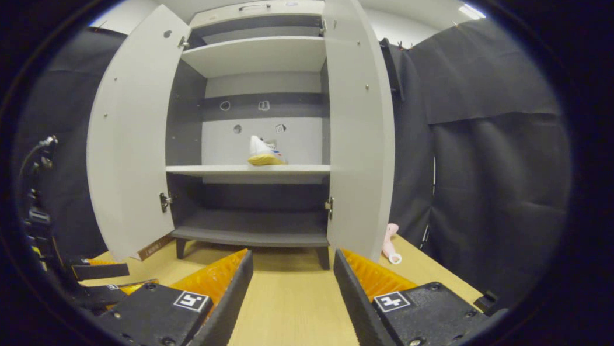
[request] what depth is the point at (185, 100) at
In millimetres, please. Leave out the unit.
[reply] 523
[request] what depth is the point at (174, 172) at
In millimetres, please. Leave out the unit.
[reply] 465
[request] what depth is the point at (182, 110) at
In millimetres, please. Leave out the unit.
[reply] 515
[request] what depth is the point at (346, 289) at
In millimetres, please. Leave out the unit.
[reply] 102
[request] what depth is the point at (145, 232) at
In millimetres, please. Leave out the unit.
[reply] 331
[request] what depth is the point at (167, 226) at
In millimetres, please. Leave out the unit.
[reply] 439
